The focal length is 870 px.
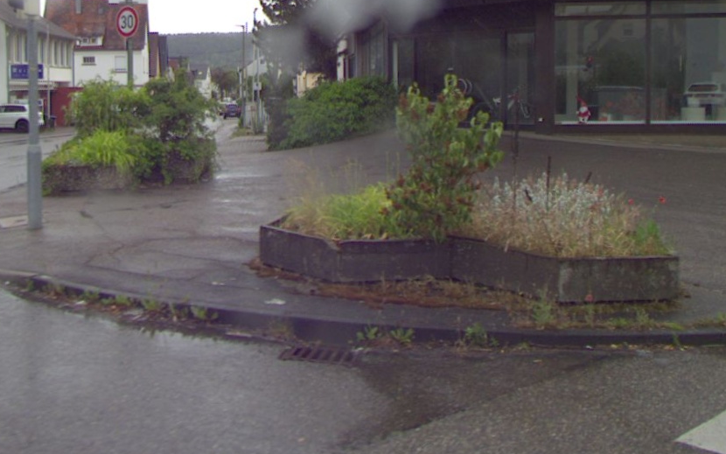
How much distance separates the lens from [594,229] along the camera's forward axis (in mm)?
6721

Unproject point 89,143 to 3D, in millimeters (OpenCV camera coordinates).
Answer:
(-3999, -1152, 12327)

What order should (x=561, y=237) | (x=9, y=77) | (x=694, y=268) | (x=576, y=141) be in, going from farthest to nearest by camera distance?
(x=9, y=77)
(x=576, y=141)
(x=694, y=268)
(x=561, y=237)

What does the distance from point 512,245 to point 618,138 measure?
47.8ft

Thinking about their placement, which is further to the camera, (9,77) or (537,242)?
(9,77)

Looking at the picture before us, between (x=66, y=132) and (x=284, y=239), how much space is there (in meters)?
6.88

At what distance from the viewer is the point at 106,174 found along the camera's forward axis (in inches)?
483

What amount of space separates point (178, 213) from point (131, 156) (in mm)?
3034

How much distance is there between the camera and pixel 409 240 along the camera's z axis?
272 inches

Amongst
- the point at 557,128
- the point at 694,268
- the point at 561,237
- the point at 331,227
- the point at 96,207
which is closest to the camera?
the point at 561,237

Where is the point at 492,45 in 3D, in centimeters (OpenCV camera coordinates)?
(499, -689, 3539)

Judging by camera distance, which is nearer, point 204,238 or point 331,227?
point 331,227

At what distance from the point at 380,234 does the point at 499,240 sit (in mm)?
887

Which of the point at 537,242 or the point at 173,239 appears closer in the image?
the point at 537,242

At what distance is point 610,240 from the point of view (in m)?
6.79

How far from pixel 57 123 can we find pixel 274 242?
6561 mm

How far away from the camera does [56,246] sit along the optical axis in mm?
8023

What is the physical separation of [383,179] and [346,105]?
46.1 ft

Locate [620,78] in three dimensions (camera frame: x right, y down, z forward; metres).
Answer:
(9.79, -5.68, 36.04)

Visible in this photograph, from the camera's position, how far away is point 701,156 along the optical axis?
1788cm

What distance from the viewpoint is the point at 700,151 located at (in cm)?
1904

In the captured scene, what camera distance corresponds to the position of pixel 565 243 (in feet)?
22.0

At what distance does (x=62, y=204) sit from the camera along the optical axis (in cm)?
1076
